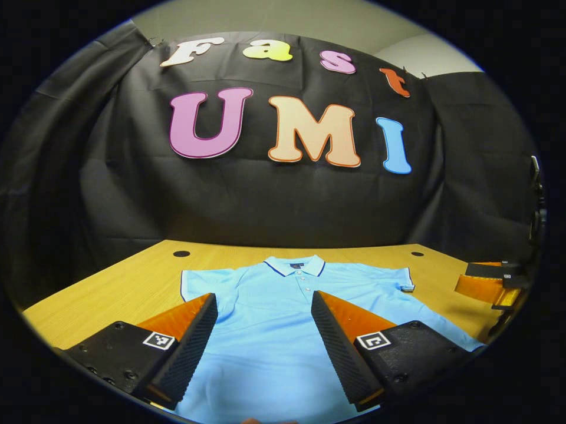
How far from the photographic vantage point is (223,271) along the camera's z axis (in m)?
0.383

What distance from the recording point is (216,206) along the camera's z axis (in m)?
0.592

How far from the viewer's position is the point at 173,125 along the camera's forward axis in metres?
0.541

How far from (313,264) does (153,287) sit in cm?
38.3

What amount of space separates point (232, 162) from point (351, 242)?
0.531 metres

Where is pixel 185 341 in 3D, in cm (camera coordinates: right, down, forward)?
(-4.8, 7.5, 6.5)

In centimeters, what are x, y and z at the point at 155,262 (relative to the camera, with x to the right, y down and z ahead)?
(-33.4, 15.1, 39.8)

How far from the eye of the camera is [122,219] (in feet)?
1.718

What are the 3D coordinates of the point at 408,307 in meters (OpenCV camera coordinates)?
(0.229, 0.189, 0.238)

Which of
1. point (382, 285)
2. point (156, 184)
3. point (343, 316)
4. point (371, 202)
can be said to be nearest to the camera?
point (343, 316)

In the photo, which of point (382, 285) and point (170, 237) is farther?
point (170, 237)

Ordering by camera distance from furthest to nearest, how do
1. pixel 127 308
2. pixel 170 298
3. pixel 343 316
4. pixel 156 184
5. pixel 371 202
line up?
pixel 371 202
pixel 156 184
pixel 170 298
pixel 127 308
pixel 343 316

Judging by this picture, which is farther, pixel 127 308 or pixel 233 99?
pixel 233 99

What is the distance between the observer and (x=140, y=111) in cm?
49.5

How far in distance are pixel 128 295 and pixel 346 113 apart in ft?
2.943

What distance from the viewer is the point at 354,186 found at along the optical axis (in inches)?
25.22

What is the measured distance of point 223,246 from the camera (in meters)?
0.609

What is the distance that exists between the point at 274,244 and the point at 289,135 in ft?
1.399

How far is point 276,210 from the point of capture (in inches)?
24.32

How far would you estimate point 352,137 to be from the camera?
0.619m

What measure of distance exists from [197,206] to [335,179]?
482 millimetres

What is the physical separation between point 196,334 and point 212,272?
325 mm

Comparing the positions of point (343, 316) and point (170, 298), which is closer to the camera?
point (343, 316)
